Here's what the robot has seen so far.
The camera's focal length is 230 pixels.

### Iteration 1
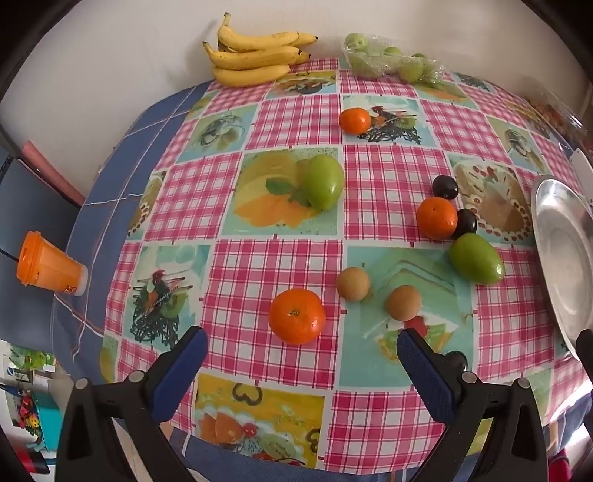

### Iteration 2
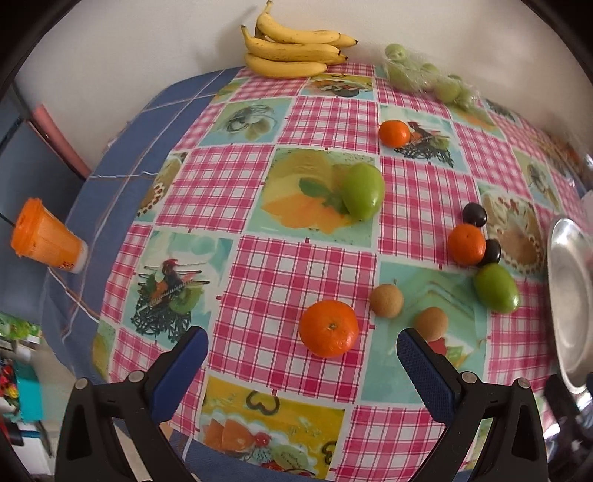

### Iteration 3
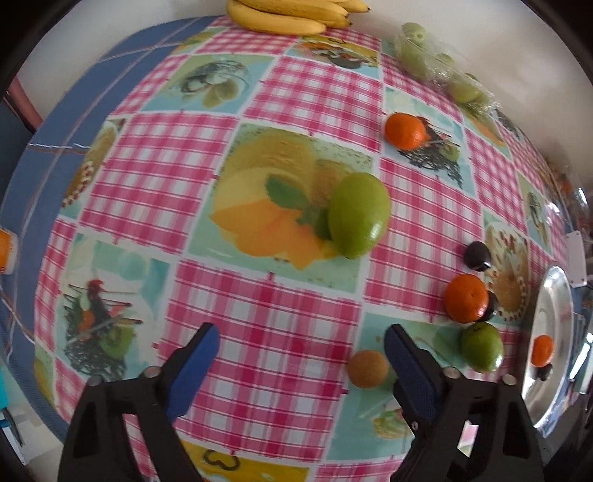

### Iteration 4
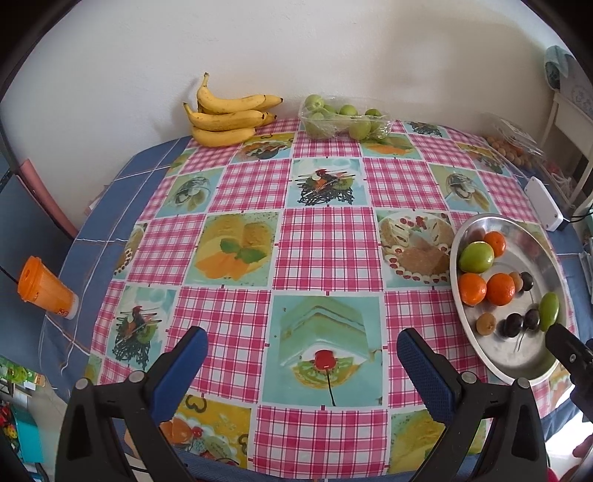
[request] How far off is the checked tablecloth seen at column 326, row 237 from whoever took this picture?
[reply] 279 mm.
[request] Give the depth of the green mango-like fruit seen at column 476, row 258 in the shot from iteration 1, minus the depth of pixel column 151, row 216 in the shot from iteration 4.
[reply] -214 mm.
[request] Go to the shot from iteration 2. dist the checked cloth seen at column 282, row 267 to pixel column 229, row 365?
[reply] 93 mm.
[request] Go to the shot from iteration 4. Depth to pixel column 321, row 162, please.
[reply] 359 mm.
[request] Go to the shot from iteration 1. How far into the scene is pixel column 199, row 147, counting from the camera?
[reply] 286 mm.
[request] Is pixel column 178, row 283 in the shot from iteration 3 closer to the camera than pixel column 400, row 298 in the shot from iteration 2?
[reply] Yes.
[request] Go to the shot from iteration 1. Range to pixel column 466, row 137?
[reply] 213 mm.
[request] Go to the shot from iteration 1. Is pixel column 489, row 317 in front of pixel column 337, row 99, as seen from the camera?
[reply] Yes.
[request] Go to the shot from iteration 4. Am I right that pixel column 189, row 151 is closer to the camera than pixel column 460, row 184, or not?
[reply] No.
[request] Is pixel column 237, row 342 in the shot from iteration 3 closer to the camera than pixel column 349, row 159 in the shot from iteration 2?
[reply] Yes.
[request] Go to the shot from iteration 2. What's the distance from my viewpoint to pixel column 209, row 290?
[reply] 189 mm.
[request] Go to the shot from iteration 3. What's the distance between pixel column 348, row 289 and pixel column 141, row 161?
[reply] 194 mm.
